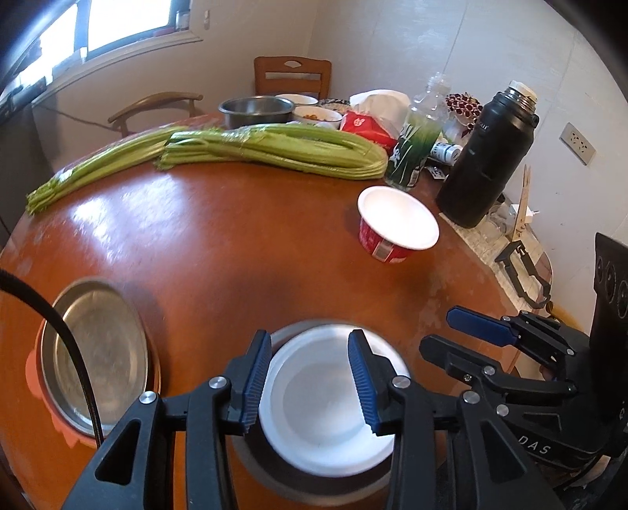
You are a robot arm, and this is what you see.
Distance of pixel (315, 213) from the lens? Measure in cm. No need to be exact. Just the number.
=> 32
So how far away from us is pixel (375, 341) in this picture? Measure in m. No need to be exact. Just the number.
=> 0.17
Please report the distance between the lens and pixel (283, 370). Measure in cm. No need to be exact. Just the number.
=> 16
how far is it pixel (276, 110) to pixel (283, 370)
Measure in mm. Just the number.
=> 540
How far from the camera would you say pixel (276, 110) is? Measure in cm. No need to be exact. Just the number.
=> 46
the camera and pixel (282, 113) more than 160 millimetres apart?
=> Yes
